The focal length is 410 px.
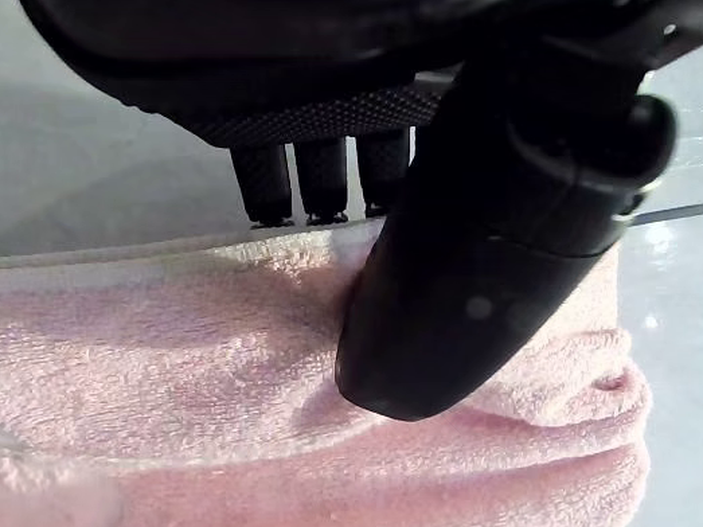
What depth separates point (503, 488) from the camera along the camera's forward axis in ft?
0.467

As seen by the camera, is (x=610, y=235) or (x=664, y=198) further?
(x=664, y=198)

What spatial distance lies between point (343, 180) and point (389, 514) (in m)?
0.116

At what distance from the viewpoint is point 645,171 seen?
4.6cm

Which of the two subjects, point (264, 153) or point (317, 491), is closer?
point (264, 153)

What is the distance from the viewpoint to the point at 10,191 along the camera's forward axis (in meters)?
0.211

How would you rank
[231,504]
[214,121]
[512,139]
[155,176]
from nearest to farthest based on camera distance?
[512,139] → [214,121] → [231,504] → [155,176]

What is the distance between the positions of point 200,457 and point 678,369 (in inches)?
11.11

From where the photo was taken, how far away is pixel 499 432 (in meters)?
0.139

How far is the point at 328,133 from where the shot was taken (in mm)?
82

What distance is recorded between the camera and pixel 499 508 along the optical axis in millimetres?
142

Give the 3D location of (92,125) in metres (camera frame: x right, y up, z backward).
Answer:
(-0.130, 0.069, -0.209)

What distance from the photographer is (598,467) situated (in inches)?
5.72

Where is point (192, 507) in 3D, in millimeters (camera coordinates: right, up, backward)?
(-55, -85, -139)

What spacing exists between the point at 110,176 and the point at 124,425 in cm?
14.4

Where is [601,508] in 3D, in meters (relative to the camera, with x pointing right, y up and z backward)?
(0.091, -0.090, -0.145)

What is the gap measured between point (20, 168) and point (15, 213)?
2.3 cm

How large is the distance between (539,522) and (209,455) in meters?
0.118

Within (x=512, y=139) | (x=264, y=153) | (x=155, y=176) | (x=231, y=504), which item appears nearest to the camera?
(x=512, y=139)

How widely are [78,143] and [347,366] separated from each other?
20.0 centimetres

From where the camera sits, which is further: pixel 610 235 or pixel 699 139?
pixel 699 139

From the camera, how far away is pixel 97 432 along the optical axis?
119mm

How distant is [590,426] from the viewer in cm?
14.3
